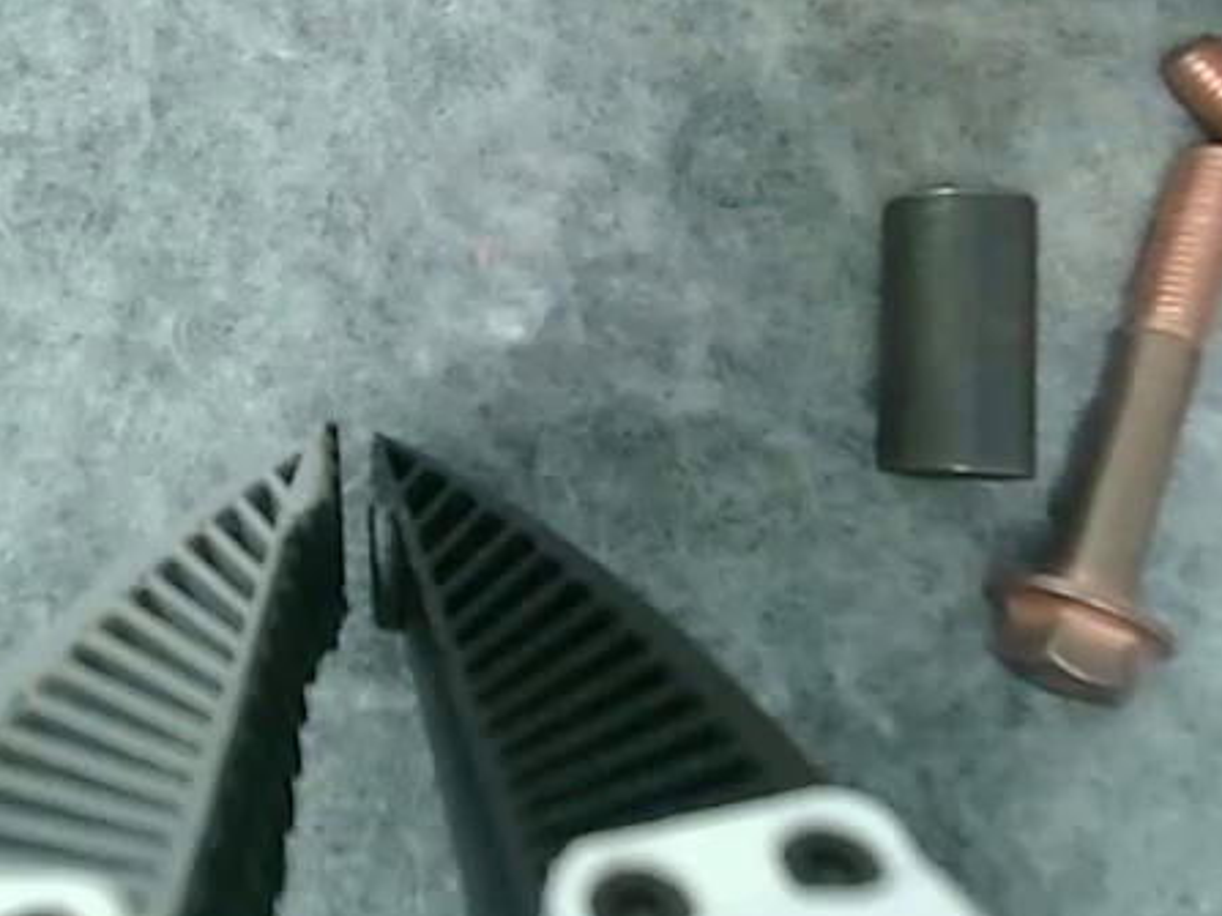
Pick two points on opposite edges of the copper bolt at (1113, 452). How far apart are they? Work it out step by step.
Real size: about 5.9 cm
Edges: (1070, 695), (1156, 210)
Size in pixels = sqrt((1156 - 1070)^2 + (695 - 210)^2) = 493 px
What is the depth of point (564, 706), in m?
0.09
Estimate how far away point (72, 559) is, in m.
0.14
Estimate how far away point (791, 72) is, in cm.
15.3
